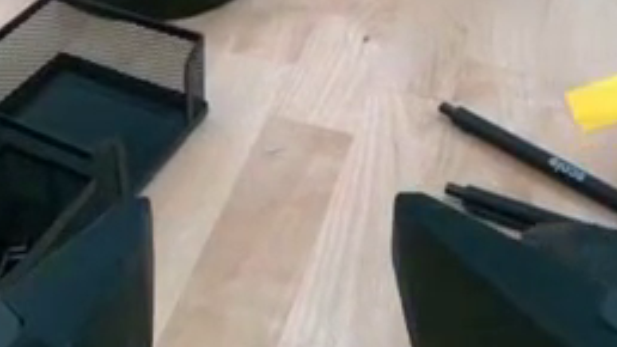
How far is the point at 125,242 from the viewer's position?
8.8 centimetres

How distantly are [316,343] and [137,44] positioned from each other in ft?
0.629

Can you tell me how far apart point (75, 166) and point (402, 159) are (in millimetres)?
172

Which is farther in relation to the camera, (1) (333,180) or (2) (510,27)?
(2) (510,27)

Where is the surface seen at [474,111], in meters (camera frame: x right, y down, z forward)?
(0.092, -0.036, 0.452)

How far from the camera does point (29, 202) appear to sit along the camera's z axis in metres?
0.354

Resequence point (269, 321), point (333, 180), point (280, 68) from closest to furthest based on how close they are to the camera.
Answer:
point (269, 321), point (333, 180), point (280, 68)

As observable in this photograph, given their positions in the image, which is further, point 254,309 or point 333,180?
point 333,180

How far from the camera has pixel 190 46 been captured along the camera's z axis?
0.399 metres

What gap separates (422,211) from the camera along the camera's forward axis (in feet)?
0.334

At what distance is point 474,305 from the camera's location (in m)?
0.085

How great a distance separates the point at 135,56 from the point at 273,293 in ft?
0.534

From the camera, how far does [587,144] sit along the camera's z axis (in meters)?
0.438

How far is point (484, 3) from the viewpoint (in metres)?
0.536

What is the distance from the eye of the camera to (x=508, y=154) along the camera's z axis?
42.6 cm

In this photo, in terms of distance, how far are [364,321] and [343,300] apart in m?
0.014

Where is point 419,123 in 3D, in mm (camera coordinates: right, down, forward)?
(60, -29, 441)

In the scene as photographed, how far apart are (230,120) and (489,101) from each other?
5.83 inches

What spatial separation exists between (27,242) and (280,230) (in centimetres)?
11.8

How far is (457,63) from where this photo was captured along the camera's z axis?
0.483 m

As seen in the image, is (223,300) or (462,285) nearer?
(462,285)

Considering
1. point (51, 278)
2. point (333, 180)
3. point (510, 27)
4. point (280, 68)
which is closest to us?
point (51, 278)

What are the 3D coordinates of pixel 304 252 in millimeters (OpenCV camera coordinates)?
(-3, 36, 368)
